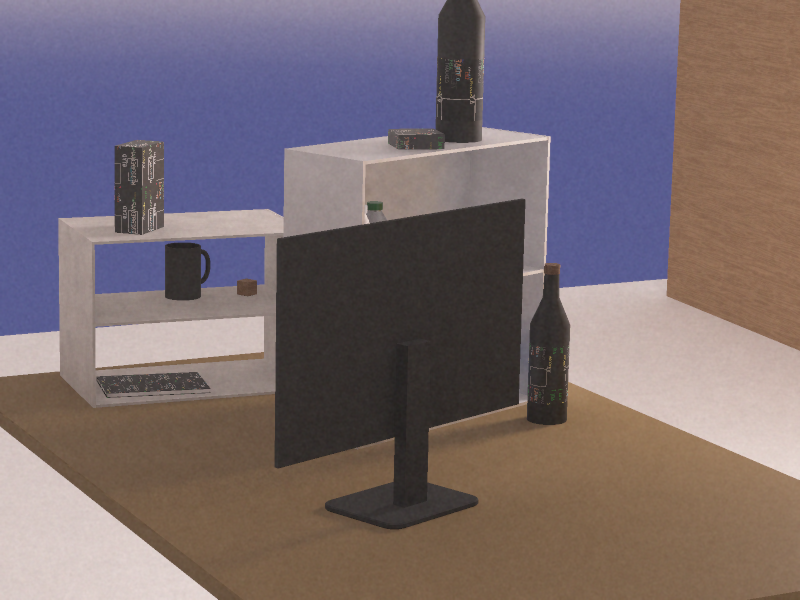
which is nearer, the mug at column 184, row 270 or the point at column 485, row 398
Answer: the point at column 485, row 398
Would you say the box at column 416, row 139 sits under 6 m away from the camera? (Y/N)
Answer: Y
What is the true 3D distance from the box at column 416, row 139 to the bottle at column 549, row 355?
Answer: 0.48 m
Tell me the distance from the camera to the book at column 152, row 384.
Answer: 4.36 m
The point at column 355, row 413 is how far from the book at column 152, row 384?
Answer: 0.93 m
Tell me how far into the scene the bottle at column 549, row 355 sits, measured from the camera.
Answer: 4.16 m
Taking 8 m as the threshold, is the point at column 355, row 413 beyond it from the camera? (Y/N)
Answer: N
Range to the point at column 417, row 311?
Answer: 3.60 m
